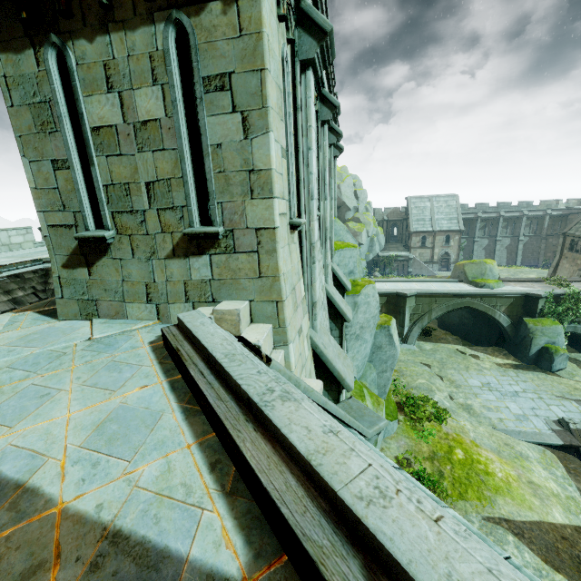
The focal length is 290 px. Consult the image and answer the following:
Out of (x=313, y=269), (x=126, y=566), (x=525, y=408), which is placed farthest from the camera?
(x=525, y=408)

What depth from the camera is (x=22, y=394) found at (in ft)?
8.79

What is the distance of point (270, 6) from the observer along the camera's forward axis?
3.19m

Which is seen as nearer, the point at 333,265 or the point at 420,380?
the point at 333,265

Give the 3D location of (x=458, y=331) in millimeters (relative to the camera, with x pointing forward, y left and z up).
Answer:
(26078, -15117, -3708)

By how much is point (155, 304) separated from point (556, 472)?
62.6 feet

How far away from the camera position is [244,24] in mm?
2998

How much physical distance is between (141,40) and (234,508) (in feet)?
14.8

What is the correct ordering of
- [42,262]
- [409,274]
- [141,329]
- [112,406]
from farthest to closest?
[409,274] > [42,262] > [141,329] > [112,406]

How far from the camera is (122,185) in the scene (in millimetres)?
3764

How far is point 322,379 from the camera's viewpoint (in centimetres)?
574

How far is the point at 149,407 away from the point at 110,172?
305 cm

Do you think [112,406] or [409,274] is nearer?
[112,406]

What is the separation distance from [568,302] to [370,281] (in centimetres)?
1878

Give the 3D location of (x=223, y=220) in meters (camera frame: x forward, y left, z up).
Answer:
(3.64, 0.84, 0.88)

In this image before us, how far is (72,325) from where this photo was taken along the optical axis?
168 inches

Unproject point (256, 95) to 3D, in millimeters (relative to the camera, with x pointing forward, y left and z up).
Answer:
(3168, 371, 2124)

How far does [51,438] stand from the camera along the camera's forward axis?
6.97 ft

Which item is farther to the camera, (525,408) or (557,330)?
(557,330)

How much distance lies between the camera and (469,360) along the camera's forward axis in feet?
73.5

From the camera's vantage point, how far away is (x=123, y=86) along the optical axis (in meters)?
3.40

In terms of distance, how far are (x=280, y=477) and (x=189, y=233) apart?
2.99 meters

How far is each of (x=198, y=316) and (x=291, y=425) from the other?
6.89 ft
